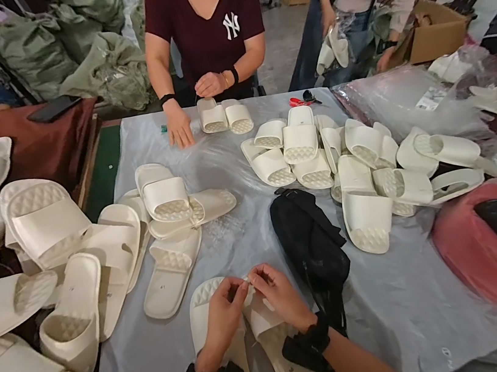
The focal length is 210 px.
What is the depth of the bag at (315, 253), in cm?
50.4
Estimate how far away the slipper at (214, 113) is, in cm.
81.4
